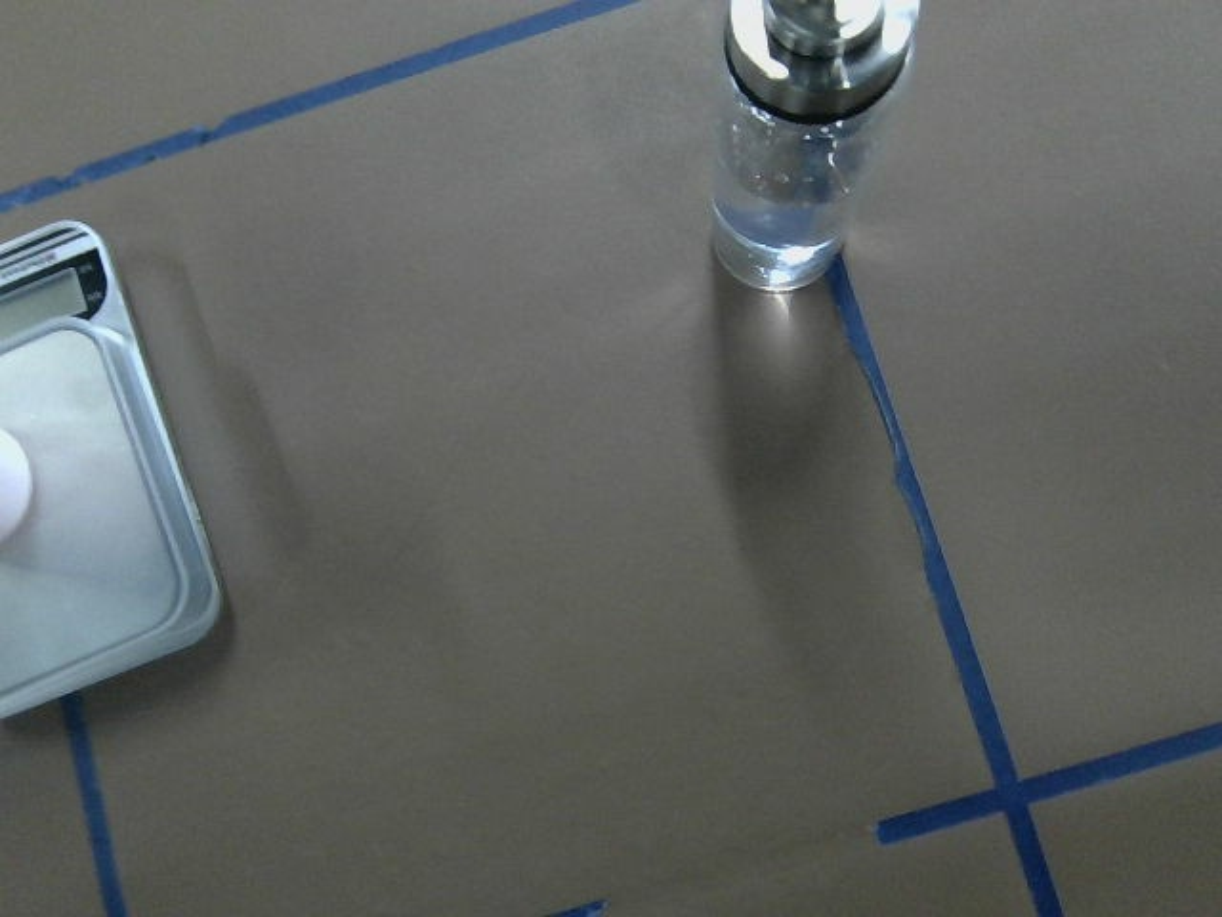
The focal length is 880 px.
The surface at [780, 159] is 12.3 centimeters above the tabletop.
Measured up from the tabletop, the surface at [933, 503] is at 0.0 centimeters.
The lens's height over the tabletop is 39.6 centimeters.
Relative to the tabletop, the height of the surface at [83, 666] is 2.7 centimeters.
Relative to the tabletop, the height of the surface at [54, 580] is 2.8 centimeters.
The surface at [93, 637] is 2.7 centimeters above the tabletop.
